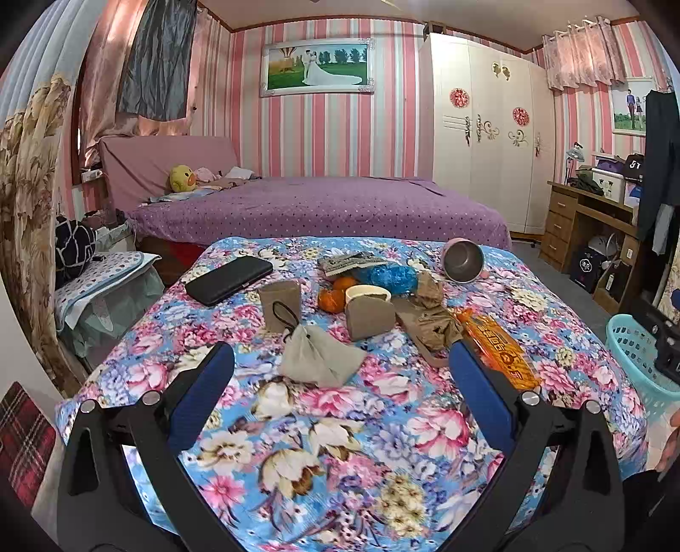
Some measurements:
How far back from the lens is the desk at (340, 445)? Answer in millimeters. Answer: 178 millimetres
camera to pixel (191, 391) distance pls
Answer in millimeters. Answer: 70 millimetres
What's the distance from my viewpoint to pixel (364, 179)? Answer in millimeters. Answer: 2369 millimetres
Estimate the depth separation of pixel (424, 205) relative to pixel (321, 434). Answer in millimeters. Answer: 972 millimetres
